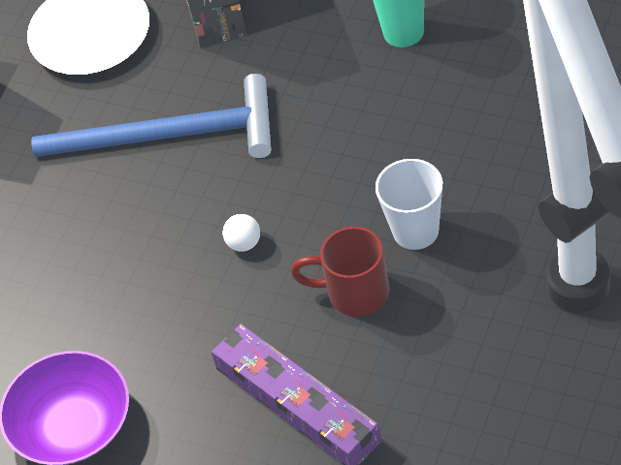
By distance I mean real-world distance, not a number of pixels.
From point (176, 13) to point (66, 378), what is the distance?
0.555 meters

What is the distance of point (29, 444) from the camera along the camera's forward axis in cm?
212.8

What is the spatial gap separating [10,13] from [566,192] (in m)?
0.869

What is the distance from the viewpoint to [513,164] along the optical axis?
228.2 centimetres

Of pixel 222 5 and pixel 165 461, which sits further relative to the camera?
pixel 222 5

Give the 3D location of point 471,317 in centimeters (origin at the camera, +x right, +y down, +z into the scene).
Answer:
(17.6, 9.3, 216.6)

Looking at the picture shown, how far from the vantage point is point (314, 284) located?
86.29 inches

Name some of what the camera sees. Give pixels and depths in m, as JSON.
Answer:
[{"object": "mug", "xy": [349, 271], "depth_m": 2.218}, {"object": "bowl", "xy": [64, 408], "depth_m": 2.160}]

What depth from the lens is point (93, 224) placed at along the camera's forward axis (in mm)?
2312

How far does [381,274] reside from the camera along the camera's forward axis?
2.153m

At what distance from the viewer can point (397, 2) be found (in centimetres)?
233.3

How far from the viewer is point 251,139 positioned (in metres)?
2.324

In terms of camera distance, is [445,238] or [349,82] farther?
[349,82]

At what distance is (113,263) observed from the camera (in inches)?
89.54

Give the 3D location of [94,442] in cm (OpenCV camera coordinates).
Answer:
(-23.3, 22.7, 212.9)

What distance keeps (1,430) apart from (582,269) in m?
0.646

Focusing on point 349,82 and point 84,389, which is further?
point 349,82

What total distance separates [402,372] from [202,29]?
549 millimetres
